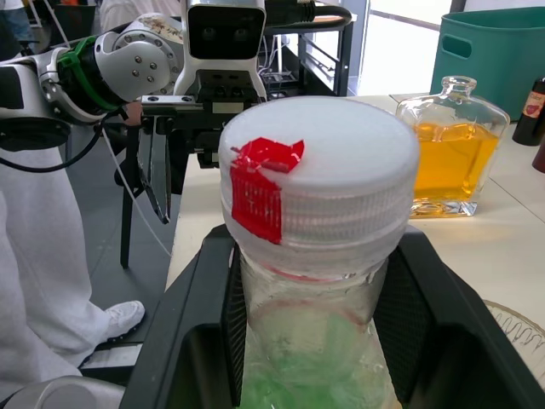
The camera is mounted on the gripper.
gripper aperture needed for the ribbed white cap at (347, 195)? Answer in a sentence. The real width of the ribbed white cap at (347, 195) is roughly 3.4cm.
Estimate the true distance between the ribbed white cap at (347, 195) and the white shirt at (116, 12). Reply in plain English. Straight-line distance, the ribbed white cap at (347, 195) to the white shirt at (116, 12): 104.6cm.
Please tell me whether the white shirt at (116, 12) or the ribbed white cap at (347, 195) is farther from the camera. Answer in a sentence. Measured from the camera, the farther of the white shirt at (116, 12) and the ribbed white cap at (347, 195) is the white shirt.
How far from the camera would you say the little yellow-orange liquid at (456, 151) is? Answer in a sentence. The distance between the lens and the little yellow-orange liquid at (456, 151) is 32.1cm.
